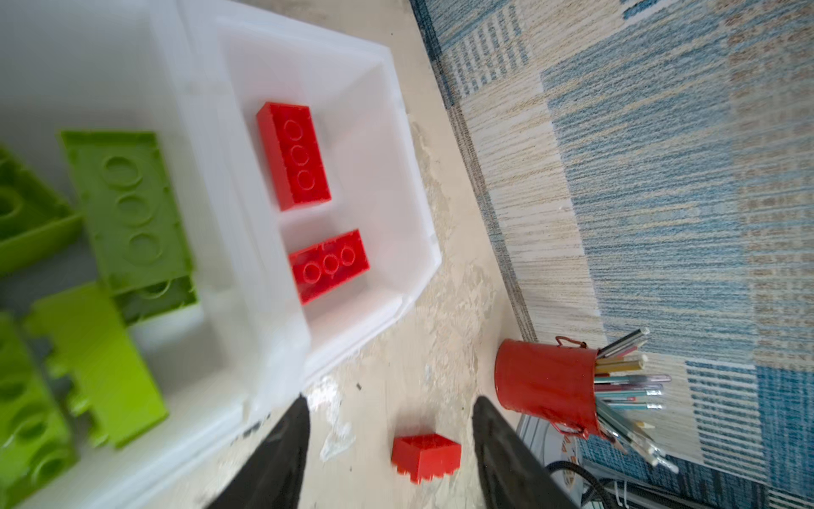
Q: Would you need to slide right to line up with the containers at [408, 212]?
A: Yes
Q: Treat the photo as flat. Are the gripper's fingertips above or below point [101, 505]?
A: Above
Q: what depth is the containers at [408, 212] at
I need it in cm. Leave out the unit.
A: 20.2
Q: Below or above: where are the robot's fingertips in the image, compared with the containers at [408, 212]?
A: Below
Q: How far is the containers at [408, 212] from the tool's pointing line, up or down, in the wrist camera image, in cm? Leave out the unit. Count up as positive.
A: 1.7
